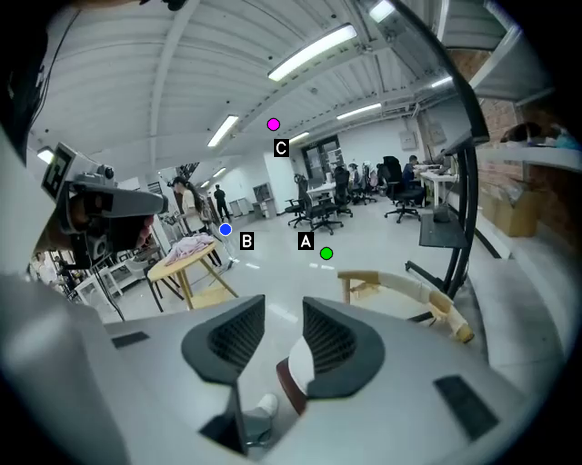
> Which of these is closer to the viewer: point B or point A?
Point A.
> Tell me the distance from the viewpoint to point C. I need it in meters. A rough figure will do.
Approximately 3.3 m.
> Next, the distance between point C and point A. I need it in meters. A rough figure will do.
Approximately 3.7 m.
